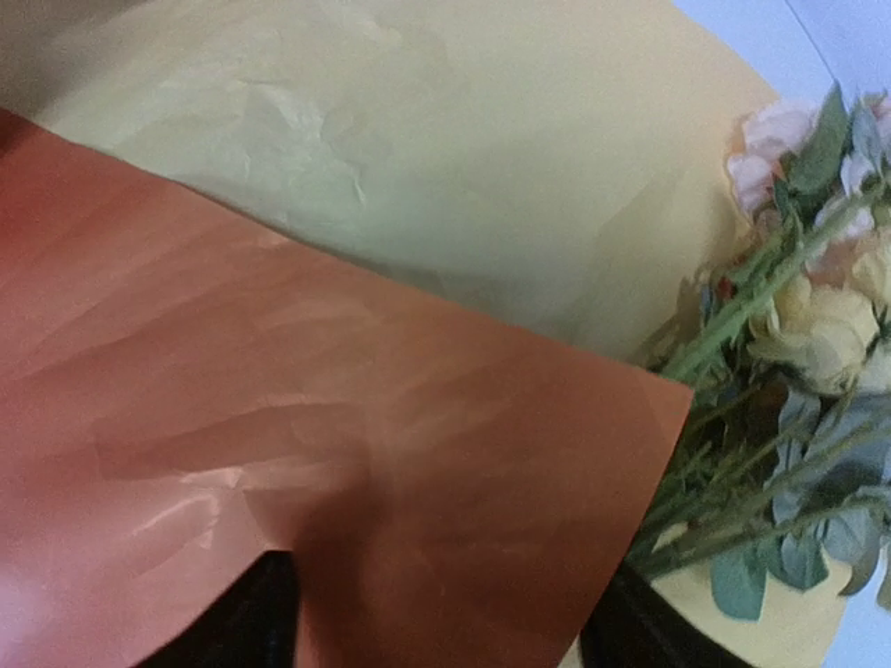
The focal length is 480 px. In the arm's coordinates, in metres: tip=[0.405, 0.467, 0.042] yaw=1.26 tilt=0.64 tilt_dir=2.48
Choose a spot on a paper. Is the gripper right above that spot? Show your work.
Paper: at (224, 395)
Spot straight below the gripper: (411, 532)
Offset right in the picture ≈ -0.051 m
Offset up in the picture ≈ 0.038 m
Picture right, in the arm's axes = (cos(yaw), sin(yaw)) = (cos(1.26), sin(1.26)) = (0.306, 0.952)
Picture up, in the arm's axes = (-sin(yaw), cos(yaw)) = (-0.952, 0.306)
Move = offset right * picture right + offset up * picture up = -0.051 * (0.306, 0.952) + 0.038 * (-0.952, 0.306) = (-0.052, -0.037) m
Target = tip + move = (0.405, 0.467) + (-0.052, -0.037) = (0.353, 0.430) m
Length of the move = sqrt((-0.052)^2 + (-0.037)^2) = 0.064 m
Lined up (within 0.02 m)? 0.064 >= 0.02, so no
